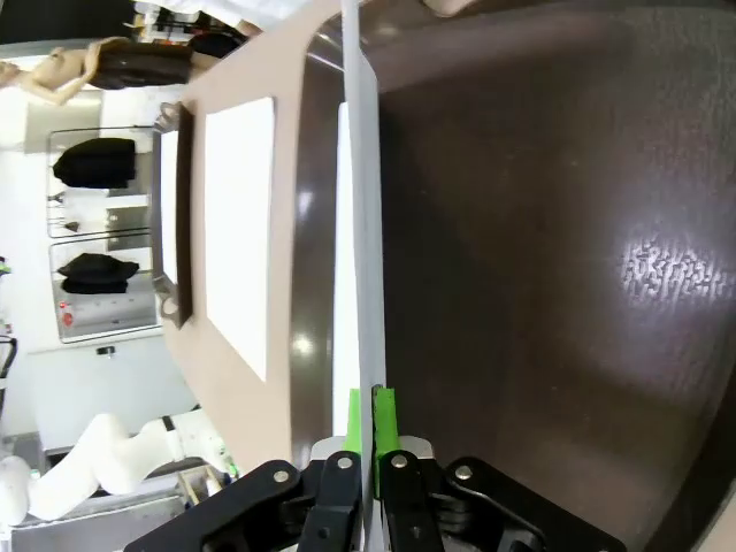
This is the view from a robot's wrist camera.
Along the viewing axis, the surface at [117, 125] lies beyond the surface at [108, 55] by 182.6 centimetres.
Of the two, the surface at [231, 496] and the surface at [101, 474], the farther is the surface at [101, 474].
The range from the camera to the surface at [547, 107] is 15.3 centimetres.
